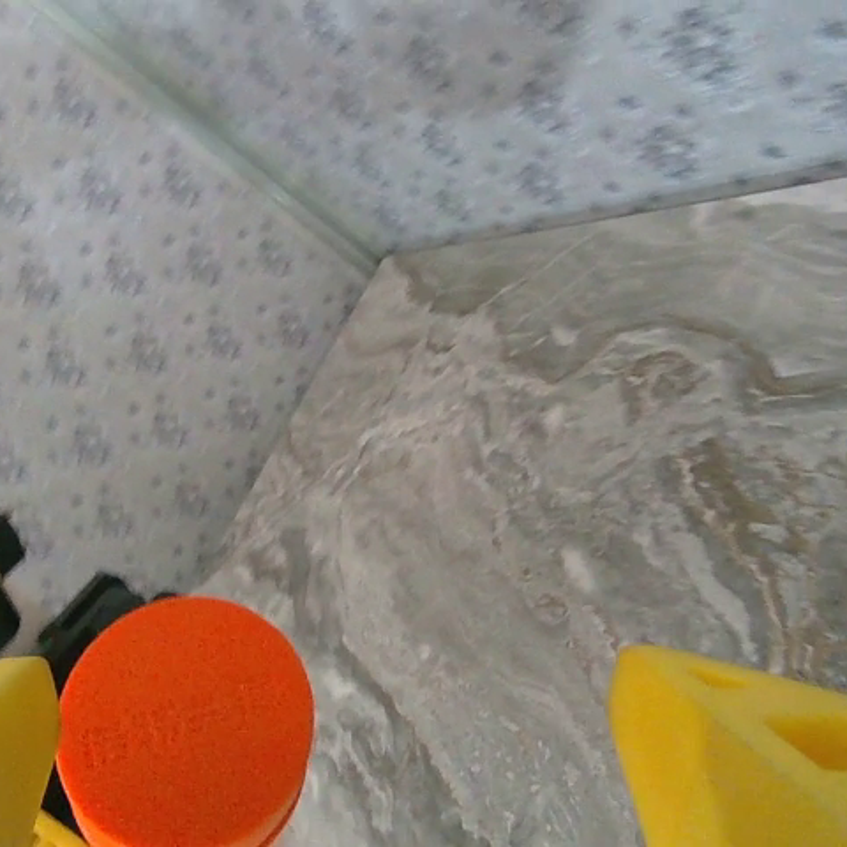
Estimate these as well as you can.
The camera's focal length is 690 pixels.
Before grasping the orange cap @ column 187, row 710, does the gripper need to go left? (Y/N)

Y

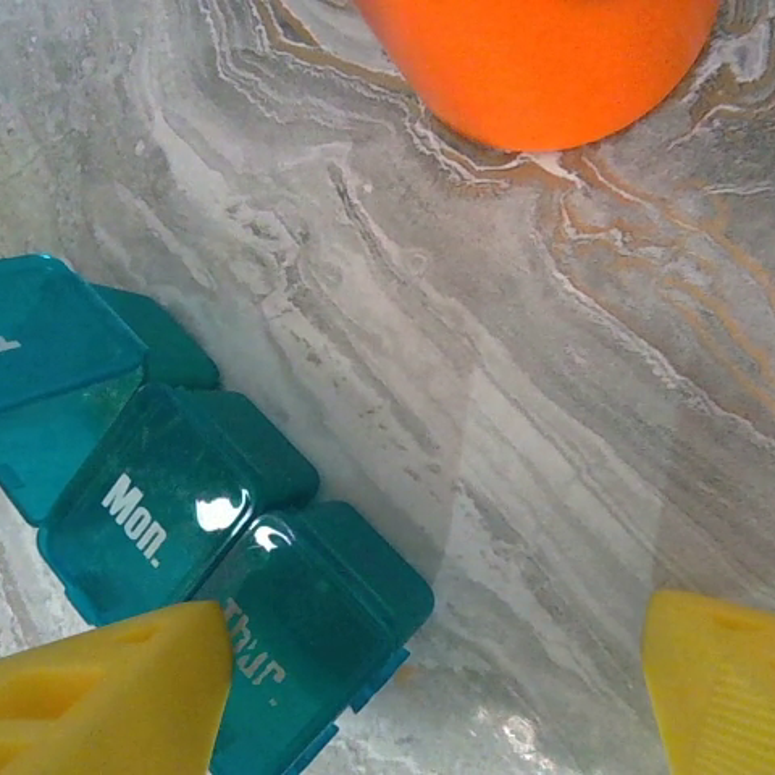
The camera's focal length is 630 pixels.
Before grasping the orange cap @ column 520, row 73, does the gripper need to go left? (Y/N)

N

